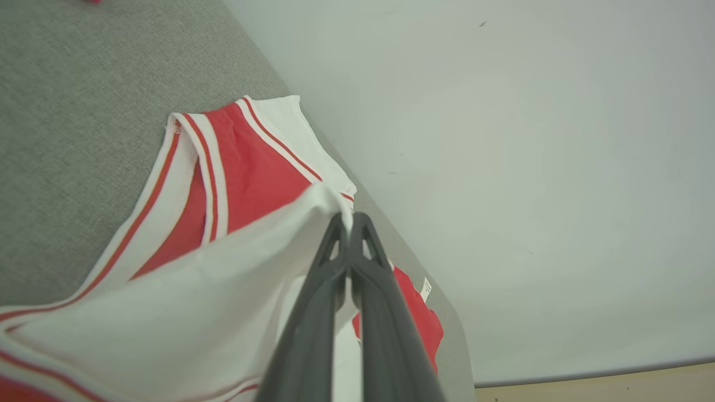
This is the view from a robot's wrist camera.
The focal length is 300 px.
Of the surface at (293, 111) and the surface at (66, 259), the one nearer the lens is the surface at (66, 259).
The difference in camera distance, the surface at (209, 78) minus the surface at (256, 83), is -5.3 cm.
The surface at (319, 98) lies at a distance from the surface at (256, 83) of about 26.2 cm.
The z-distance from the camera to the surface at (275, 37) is 45.2 cm.
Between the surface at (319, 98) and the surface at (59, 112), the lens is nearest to the surface at (59, 112).
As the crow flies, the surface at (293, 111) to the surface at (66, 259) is 23.2 cm.
